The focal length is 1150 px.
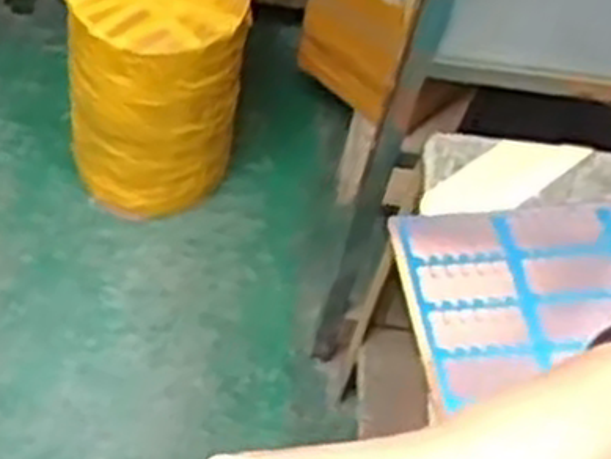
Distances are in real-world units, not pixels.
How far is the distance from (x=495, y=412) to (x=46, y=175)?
1272 millimetres

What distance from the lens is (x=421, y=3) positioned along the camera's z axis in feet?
3.250

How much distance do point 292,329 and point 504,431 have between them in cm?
113.8

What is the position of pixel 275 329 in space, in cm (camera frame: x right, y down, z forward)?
(-4.0, 12.6, 148.4)

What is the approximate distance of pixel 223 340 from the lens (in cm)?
146.1

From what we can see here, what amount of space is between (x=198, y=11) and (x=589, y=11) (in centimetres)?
52.9

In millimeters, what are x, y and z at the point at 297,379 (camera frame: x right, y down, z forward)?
(-12, 184, 1447)

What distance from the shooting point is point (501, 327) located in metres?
0.980

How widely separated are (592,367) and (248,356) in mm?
1089

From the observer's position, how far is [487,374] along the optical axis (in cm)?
93.3

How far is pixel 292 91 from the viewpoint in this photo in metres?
1.686

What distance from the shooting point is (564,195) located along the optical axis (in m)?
1.062

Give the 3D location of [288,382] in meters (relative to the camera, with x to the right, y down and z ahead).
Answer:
(-0.023, 0.187, 1.443)

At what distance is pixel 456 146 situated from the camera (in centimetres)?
107.0

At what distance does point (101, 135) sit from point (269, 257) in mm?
282

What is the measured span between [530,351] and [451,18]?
0.905 ft

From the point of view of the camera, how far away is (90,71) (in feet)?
4.487

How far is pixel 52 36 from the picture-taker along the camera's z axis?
1775 millimetres
